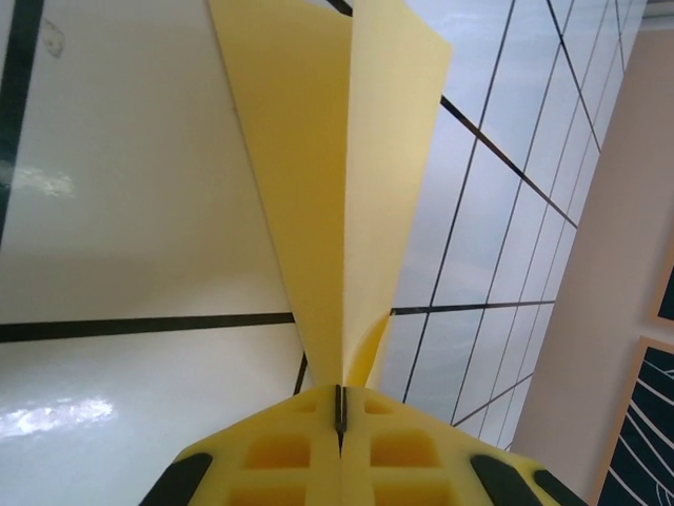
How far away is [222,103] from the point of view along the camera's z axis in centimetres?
10.4

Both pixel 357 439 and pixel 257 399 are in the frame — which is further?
pixel 257 399

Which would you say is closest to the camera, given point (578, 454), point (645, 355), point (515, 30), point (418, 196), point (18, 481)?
point (18, 481)

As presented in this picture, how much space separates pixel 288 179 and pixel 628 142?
0.621 m

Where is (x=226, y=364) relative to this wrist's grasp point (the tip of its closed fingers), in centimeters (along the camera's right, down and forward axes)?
(-3.4, -0.1, 3.3)

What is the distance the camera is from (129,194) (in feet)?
0.301

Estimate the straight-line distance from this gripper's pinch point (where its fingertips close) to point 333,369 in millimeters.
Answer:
65

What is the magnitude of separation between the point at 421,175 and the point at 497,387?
1.005 ft

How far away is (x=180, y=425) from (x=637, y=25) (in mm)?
664

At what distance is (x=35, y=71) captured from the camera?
0.074m

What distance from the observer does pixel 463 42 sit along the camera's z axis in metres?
0.189

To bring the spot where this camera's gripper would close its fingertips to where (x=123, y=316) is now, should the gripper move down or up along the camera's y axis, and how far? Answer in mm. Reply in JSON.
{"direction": "up", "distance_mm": 20}

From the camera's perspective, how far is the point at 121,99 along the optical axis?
0.281ft

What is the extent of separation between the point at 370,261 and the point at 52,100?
0.114 m

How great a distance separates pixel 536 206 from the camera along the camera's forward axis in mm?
355

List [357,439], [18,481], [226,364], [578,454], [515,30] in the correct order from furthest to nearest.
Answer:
1. [578,454]
2. [515,30]
3. [226,364]
4. [18,481]
5. [357,439]

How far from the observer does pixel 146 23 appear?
0.086m

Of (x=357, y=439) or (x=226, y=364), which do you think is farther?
(x=226, y=364)

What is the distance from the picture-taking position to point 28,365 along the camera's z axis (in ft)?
0.278

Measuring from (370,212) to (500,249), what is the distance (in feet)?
0.610

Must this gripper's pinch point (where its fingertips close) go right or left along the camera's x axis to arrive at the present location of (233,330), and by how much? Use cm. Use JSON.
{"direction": "left", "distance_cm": 3.2}

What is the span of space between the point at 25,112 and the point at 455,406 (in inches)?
12.56

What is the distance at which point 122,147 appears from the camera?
0.088 m

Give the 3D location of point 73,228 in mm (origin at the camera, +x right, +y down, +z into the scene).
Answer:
(-54, -6, 85)

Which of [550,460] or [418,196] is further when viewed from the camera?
[550,460]

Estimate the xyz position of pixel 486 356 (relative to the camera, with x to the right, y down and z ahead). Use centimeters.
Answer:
(12.8, 8.6, 35.1)

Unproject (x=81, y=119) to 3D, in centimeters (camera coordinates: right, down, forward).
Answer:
(-5.0, -2.7, 8.1)
